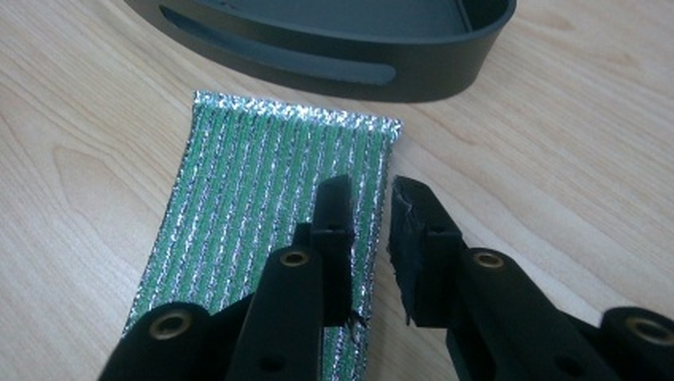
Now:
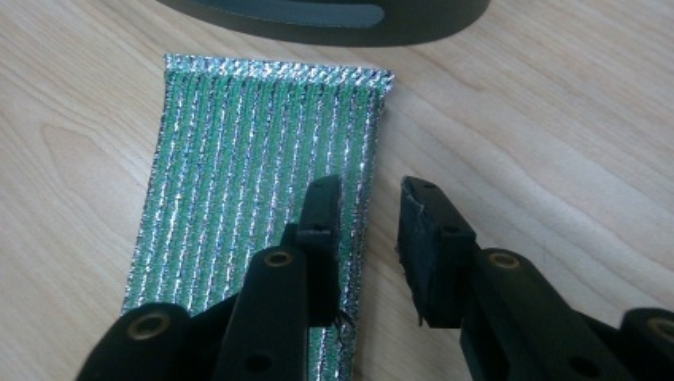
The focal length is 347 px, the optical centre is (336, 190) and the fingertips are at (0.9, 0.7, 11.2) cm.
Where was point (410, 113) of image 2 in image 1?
[414, 160]
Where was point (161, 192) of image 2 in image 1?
[179, 214]
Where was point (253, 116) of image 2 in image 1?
[276, 149]
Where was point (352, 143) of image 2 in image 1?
[367, 178]
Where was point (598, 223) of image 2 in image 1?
[577, 262]
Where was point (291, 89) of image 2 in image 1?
[312, 129]
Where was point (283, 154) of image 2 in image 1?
[303, 185]
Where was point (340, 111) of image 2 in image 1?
[357, 150]
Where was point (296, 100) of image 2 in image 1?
[316, 138]
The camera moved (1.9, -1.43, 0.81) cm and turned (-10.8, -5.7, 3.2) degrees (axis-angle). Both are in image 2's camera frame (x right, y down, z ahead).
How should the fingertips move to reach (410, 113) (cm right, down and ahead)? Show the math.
Match in image 1: (414, 160)
Lens distortion: small
Corrected for the turn = (414, 160) rotated by (10.8, 5.7, -3.2) degrees = (451, 85)
Disparity in x = 451 - 410 = 41 px
Pixels from centre = 451 - 336 = 115 px
Depth = (focal length * move right - pixels from centre * move ahead) / disparity = (347 * 1.9 - 115 * 0.81) / 41 = (659.3 - 93.15) / 41 = 566.15 / 41 = 13.8 cm
Right of the camera = (x - centre x) * depth / focal length = (410 - 336) * 13.8 / 347 = 2.9 cm
Down from the camera = (y - centre y) * depth / focal length = (113 - 190) * 13.8 / 347 = -3.1 cm
Offset = (right, down, depth) - fingertips = (2.9, -3.1, 13.8) - (0.9, 0.7, 11.2) = (2.0, -3.8, 2.6) cm
Would closing now pinch that exact spot? no
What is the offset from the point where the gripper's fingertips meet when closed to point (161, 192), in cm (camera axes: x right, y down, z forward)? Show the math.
Match in image 1: (179, 214)
Lens distortion: small
Corrected for the turn = (179, 214) rotated by (10.8, 5.7, -3.2) degrees = (218, 156)
Disparity in x = 218 - 161 = 57 px
Pixels from centre = 218 - 336 = -118 px
Depth = (focal length * move right - pixels from centre * move ahead) / disparity = (347 * 1.9 - (-118) * 0.81) / 57 = (659.3 - (-95.58)) / 57 = 754.88 / 57 = 13.2 cm
Right of the camera = (x - centre x) * depth / focal length = (161 - 336) * 13.2 / 347 = -6.7 cm
Down from the camera = (y - centre y) * depth / focal length = (192 - 190) * 13.2 / 347 = 0.1 cm
Offset = (right, down, depth) - fingertips = (-6.7, 0.1, 13.2) - (0.9, 0.7, 11.2) = (-7.6, -0.6, 2.0) cm
Would closing now pinch that exact spot? no
